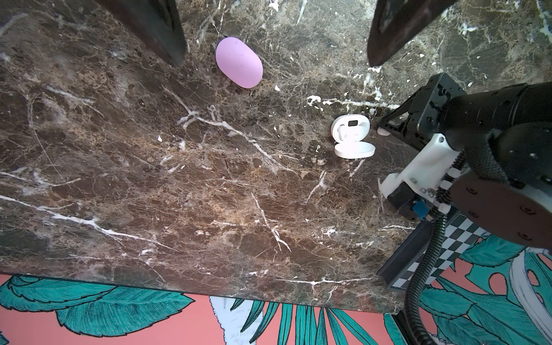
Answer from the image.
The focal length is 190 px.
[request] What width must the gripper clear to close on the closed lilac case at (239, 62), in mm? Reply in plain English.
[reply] A grasp on the closed lilac case at (239, 62) requires a jaw opening of about 41 millimetres.
